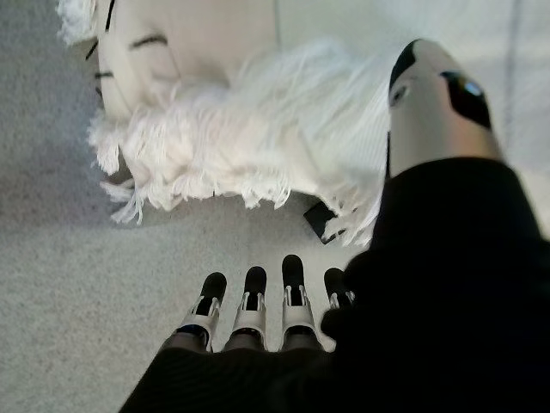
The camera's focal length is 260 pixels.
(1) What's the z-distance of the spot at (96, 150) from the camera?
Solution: Close to 31.3 centimetres.
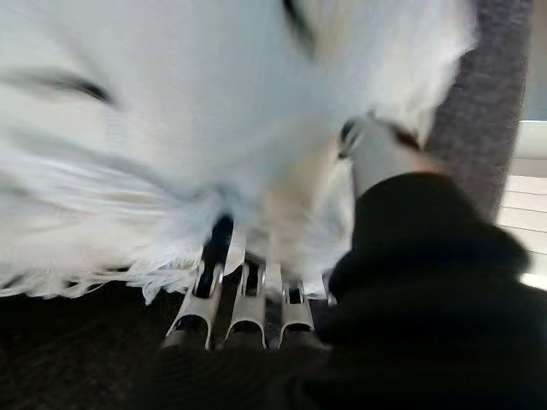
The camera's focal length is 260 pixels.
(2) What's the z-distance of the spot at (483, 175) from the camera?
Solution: Close to 33.1 centimetres.
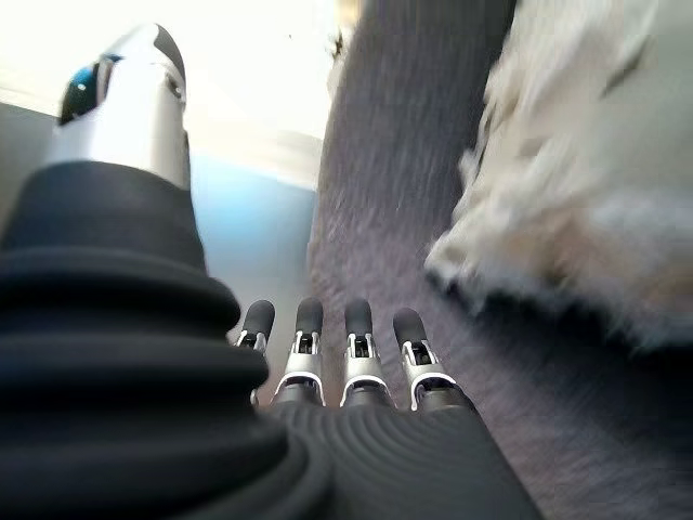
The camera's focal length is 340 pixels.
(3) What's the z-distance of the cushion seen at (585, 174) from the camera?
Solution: Close to 19.0 centimetres.
